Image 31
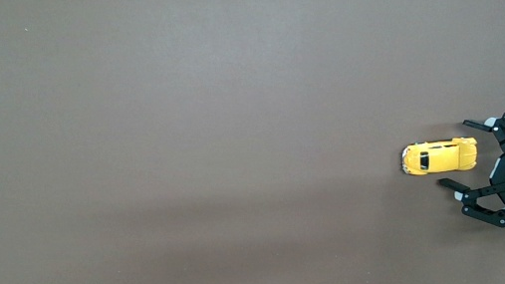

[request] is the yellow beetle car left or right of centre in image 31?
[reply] Right.
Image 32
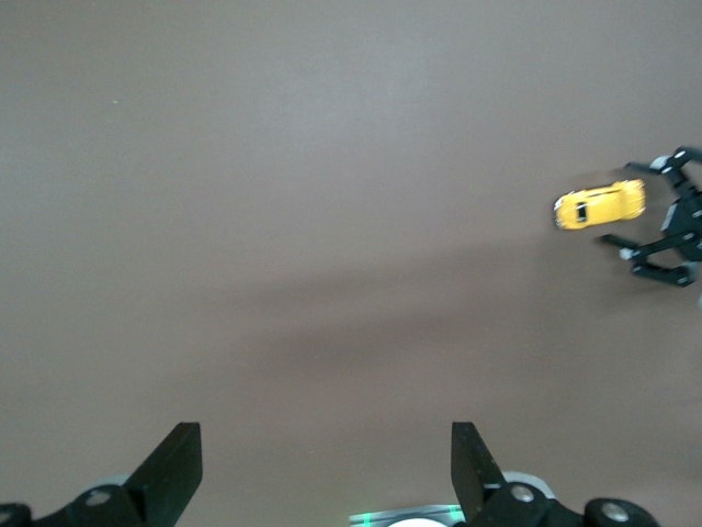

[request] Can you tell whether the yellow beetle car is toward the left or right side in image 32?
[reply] Right.
